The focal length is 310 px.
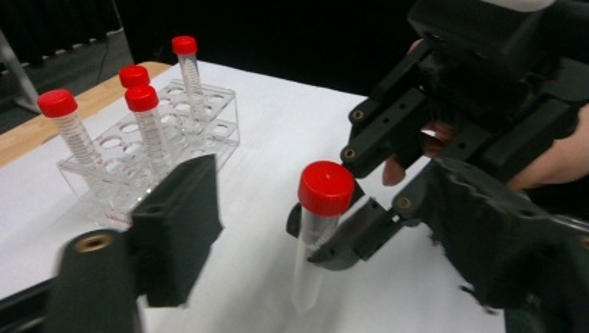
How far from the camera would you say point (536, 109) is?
0.122m

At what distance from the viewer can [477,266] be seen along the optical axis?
0.245 feet

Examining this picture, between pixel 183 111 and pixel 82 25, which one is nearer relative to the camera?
pixel 183 111

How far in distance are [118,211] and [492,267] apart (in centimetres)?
28.0

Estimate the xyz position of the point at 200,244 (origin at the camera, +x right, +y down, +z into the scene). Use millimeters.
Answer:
(-26, 21, 84)

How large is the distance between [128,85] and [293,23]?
33.73 inches

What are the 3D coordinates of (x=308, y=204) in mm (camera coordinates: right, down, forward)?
(5, 15, 120)

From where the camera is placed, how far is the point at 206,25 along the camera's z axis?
1.237m

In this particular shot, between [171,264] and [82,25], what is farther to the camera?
[82,25]

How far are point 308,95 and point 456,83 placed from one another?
34.6 cm

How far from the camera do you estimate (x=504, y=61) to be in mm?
110

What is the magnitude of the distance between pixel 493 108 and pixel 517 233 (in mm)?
81

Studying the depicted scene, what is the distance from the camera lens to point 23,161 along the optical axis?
347mm

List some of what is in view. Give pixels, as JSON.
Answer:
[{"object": "clear rack", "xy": [167, 147]}]

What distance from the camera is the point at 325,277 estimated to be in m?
0.255

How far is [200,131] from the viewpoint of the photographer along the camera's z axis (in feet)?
0.943

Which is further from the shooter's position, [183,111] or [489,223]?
[183,111]

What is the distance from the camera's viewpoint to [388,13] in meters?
0.812
